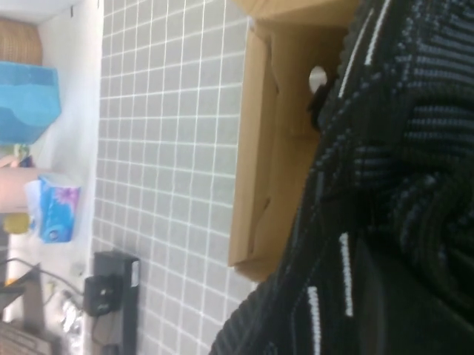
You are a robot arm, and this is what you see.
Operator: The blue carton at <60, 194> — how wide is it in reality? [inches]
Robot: 2.9
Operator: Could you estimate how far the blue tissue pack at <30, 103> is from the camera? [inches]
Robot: 41.8
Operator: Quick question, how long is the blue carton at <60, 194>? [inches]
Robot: 5.9
